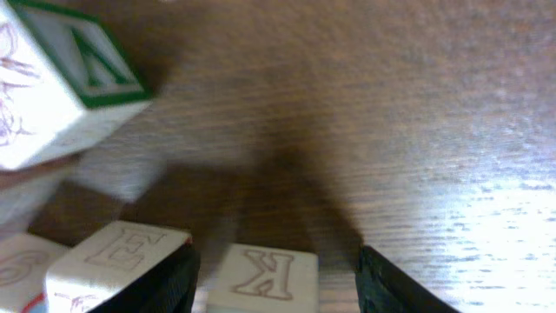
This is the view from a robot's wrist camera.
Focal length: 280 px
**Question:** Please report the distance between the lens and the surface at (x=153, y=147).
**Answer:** Around 99 millimetres.

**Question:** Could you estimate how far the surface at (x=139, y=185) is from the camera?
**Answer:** It's 104 millimetres away.

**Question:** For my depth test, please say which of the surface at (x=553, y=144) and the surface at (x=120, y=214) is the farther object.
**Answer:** The surface at (x=120, y=214) is more distant.

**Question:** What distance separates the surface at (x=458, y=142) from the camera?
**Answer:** Looks like 84 millimetres.

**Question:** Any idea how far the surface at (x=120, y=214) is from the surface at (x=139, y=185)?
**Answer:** 15 millimetres or so.

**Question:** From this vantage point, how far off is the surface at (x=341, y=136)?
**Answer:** Around 89 millimetres.

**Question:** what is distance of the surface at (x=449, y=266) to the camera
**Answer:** The depth is 95 millimetres.

